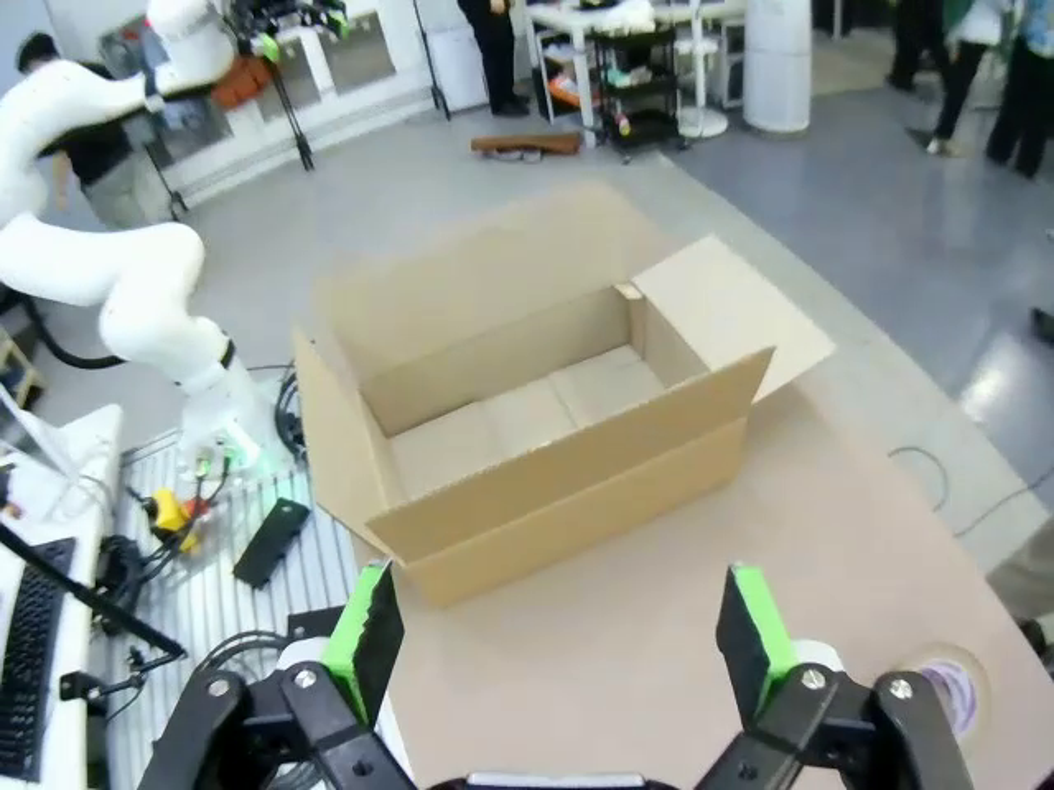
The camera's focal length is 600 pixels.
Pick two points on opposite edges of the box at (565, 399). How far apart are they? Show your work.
True size ≈ 37.4 cm
Edges: (492, 216), (617, 531)
Size in the image = √((617 - 492)² + (531 - 216)²) = 339 px
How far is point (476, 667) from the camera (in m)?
0.534
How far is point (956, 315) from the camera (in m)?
1.886
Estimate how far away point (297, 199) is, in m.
3.302
